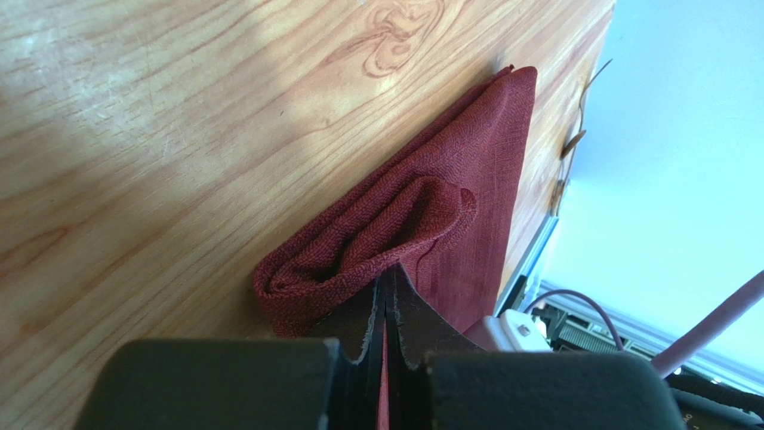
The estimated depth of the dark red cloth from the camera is 140 millimeters.
